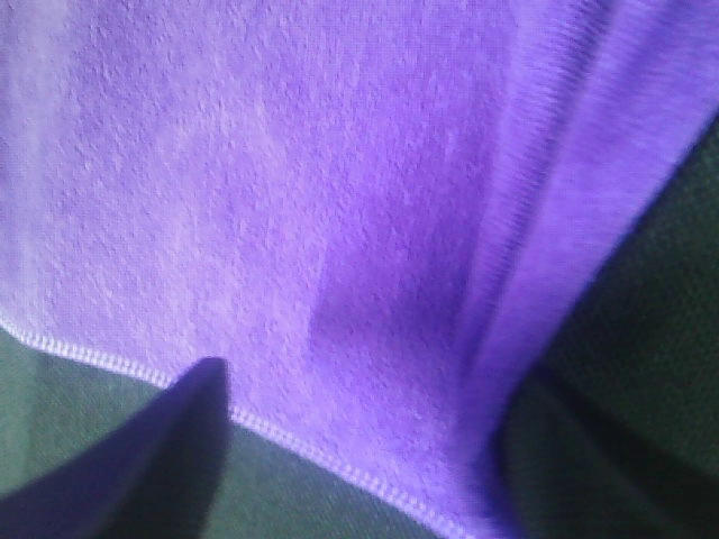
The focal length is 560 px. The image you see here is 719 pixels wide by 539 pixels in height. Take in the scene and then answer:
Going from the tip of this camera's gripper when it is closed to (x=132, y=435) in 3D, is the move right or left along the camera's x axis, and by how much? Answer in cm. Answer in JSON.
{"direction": "left", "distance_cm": 3.4}

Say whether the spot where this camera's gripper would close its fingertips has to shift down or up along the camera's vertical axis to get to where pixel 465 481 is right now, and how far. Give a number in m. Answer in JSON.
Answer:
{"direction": "down", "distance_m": 0.022}

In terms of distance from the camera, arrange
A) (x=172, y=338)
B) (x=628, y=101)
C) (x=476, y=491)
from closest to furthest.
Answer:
(x=628, y=101) < (x=476, y=491) < (x=172, y=338)

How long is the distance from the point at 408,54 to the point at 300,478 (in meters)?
0.111

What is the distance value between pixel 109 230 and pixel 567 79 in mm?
125

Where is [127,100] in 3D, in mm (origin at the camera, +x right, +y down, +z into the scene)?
(-60, -39, 147)

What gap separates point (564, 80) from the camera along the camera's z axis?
10.6cm

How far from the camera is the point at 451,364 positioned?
0.127 metres

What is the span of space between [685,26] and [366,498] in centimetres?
12.5

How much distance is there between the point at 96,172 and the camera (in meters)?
0.157

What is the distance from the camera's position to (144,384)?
168 millimetres

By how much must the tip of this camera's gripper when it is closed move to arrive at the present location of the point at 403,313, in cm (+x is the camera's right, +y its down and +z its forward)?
(1.0, -1.7, 0.9)

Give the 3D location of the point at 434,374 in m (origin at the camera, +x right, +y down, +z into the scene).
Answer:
(0.017, 0.029, 0.129)

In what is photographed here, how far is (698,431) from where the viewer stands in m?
0.110

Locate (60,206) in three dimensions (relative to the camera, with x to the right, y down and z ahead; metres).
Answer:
(-0.087, -0.013, 0.165)

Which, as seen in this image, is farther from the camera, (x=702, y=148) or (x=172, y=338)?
(x=172, y=338)

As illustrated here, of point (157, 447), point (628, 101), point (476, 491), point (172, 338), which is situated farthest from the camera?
point (172, 338)

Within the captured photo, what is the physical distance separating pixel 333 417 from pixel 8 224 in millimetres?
118

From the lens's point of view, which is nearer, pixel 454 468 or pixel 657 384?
pixel 657 384

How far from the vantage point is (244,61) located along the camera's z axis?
0.431 ft

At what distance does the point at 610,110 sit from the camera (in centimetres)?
10.4

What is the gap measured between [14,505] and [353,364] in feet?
0.266

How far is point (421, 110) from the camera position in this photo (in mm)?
118

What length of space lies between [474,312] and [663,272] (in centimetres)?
3.7

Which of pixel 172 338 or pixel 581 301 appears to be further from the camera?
pixel 172 338

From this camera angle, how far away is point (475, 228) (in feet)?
0.388

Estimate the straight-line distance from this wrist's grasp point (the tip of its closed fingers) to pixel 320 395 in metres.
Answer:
0.026
